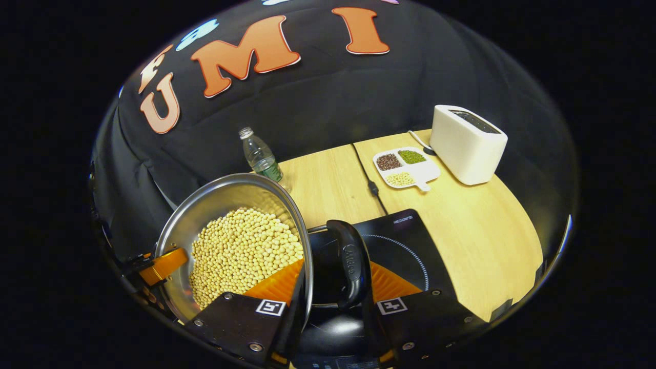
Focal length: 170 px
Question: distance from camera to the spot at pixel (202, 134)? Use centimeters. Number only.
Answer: 41.5

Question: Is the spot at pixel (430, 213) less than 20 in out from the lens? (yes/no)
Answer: Yes

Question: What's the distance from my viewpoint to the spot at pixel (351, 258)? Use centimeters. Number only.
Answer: 10.2

